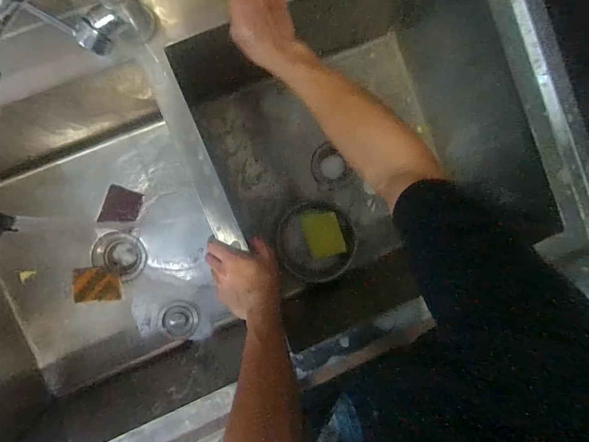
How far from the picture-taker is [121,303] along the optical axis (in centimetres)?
81.3

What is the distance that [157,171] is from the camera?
2.677 ft

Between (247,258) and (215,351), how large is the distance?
1.260 feet

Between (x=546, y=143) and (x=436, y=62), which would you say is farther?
(x=436, y=62)

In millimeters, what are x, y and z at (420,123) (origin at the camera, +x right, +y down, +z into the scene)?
(307, -238, 886)

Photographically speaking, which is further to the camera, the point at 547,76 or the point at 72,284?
the point at 72,284

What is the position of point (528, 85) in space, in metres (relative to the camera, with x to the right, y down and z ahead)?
(0.379, -0.220, 0.591)

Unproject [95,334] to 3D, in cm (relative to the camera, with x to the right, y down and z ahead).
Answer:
(-43.8, 25.0, 79.7)

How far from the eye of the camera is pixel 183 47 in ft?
2.543

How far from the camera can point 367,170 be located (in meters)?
0.429

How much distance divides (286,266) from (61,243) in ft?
1.641

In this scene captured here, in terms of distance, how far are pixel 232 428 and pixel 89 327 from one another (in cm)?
59.7

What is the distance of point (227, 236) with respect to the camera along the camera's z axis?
21.66 inches

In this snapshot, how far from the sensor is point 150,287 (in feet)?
2.706

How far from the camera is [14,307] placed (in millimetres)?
768

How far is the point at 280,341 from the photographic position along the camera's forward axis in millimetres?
455

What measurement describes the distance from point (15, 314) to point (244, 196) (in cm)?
54.5

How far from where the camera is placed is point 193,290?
0.831 metres

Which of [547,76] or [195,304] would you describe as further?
[195,304]

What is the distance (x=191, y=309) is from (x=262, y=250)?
0.371m

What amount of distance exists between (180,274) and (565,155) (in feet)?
2.574
